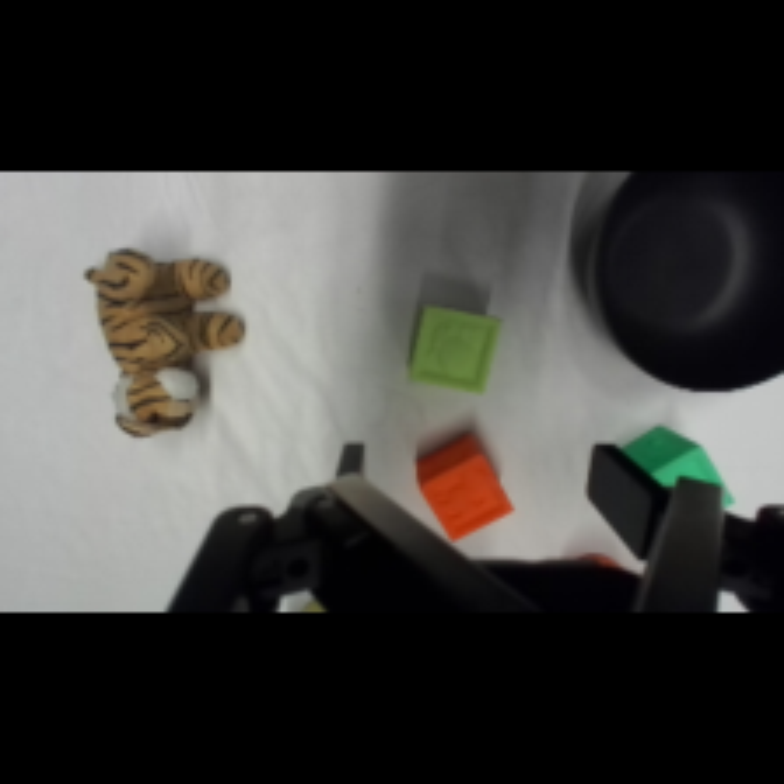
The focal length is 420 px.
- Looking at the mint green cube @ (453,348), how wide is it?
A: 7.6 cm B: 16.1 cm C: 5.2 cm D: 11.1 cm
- C: 5.2 cm
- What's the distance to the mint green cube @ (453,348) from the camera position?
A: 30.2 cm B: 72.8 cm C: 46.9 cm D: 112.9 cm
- A: 30.2 cm
